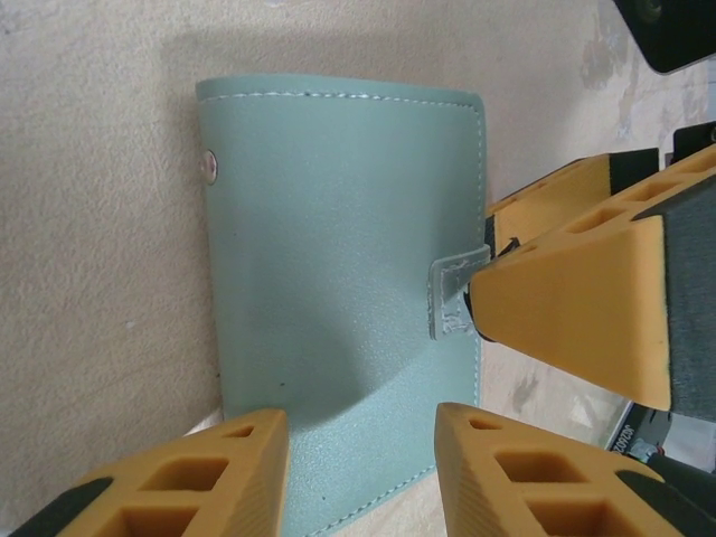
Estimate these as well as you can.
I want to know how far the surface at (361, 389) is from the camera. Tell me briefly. The surface at (361, 389) is at a depth of 10.3 centimeters.
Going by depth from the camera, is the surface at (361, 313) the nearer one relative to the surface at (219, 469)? no
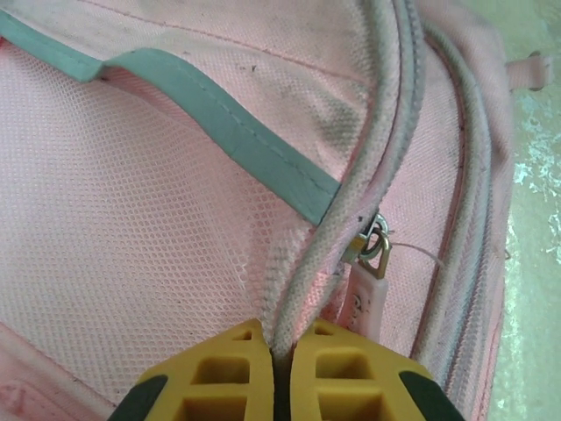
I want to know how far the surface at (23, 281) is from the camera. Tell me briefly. The surface at (23, 281) is at a depth of 13.1 centimeters.
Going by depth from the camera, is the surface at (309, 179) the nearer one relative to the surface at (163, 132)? yes
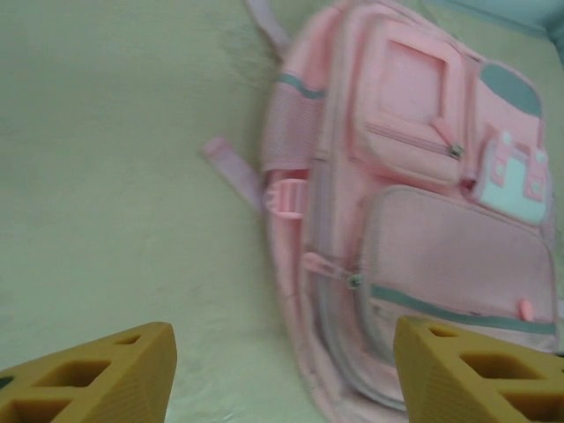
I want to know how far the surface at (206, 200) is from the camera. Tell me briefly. The surface at (206, 200) is at a depth of 30.4 centimeters.
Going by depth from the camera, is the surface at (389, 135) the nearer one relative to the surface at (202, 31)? yes
